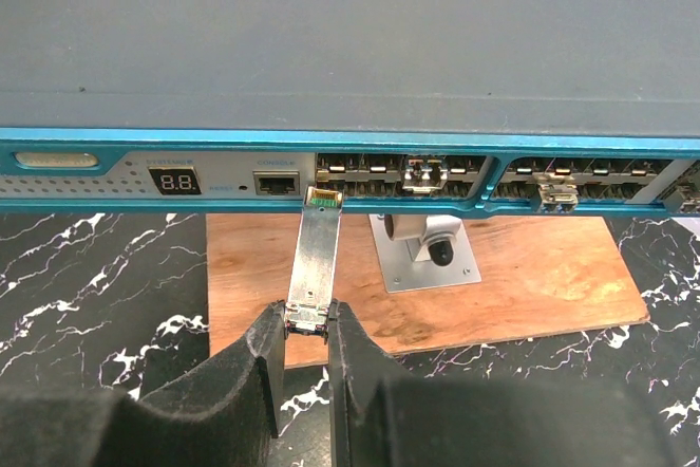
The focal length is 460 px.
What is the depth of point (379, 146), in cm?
14.2
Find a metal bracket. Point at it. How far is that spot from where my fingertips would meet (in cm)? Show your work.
Where the fingertips would meet: pixel (306, 312), depth ≈ 14.9 cm
Metal bracket: pixel (412, 274), depth ≈ 45.8 cm
Forward = object depth − fingertip depth = 45.8 − 14.9 = 30.9 cm
Right of the fingertips ≈ 9.0 cm
Down from the fingertips ≈ -0.2 cm
Total distance = √(forward² + right² + down²) = √(30.9² + 9.0² + (-0.2)²) = 32.2 cm
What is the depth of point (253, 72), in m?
0.154
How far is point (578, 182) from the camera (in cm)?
16.6
